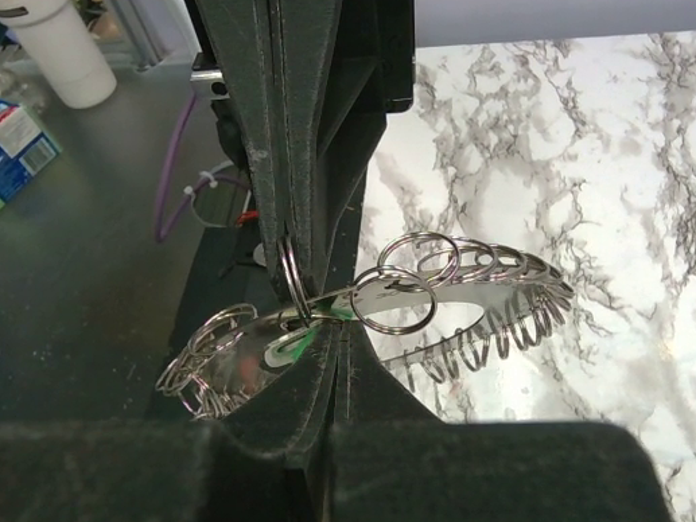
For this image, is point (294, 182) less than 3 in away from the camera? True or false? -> False.
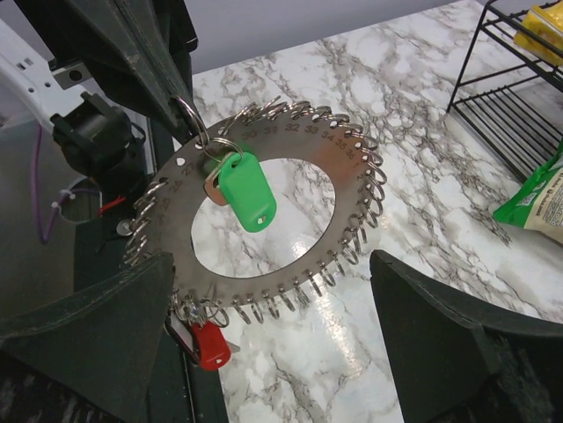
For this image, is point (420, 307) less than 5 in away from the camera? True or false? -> True.
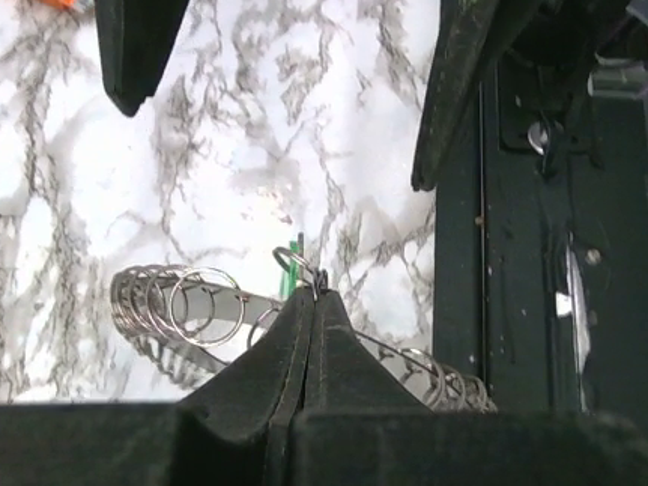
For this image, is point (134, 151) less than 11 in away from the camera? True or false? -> False.
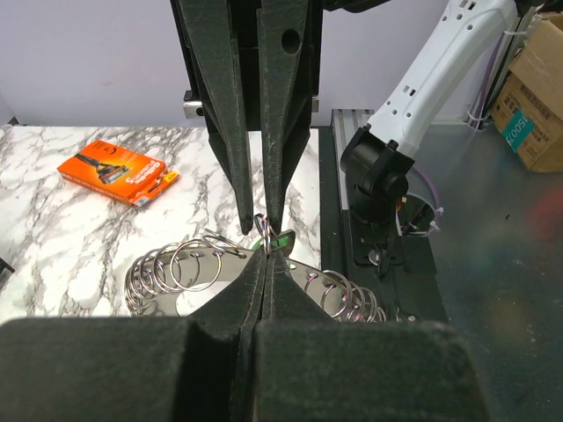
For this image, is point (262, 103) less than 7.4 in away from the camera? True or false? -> True.
